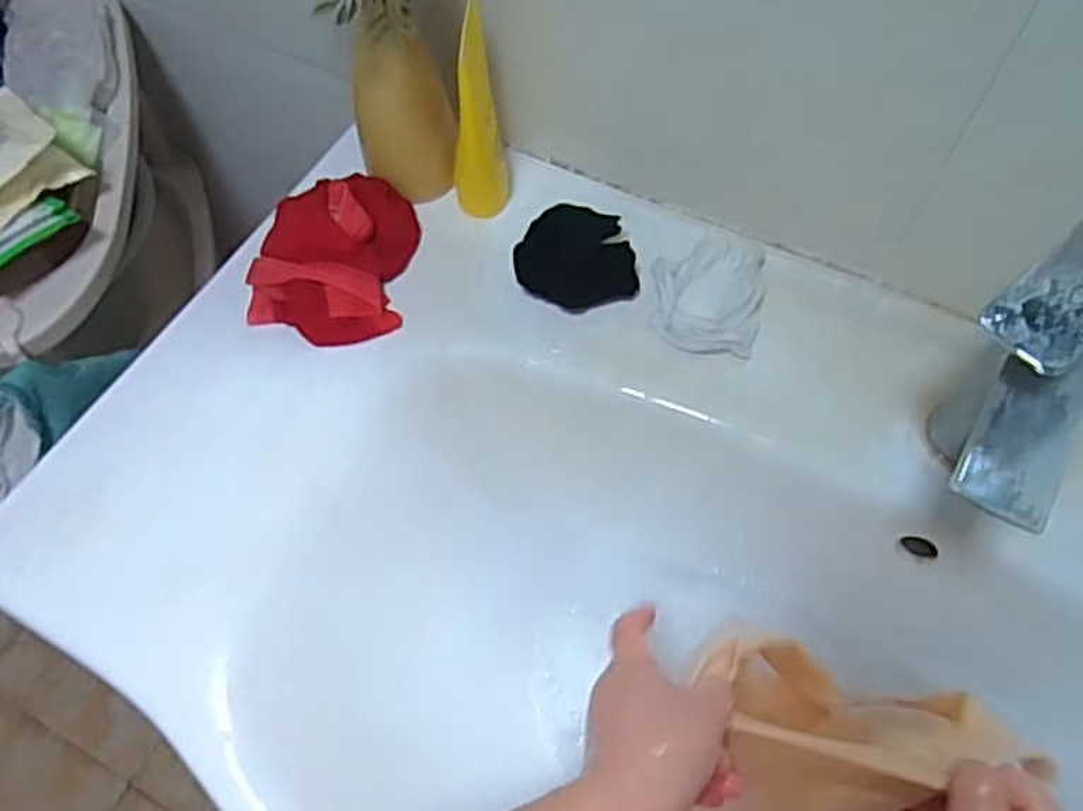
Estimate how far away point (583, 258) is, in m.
0.568
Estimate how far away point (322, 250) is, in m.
0.560
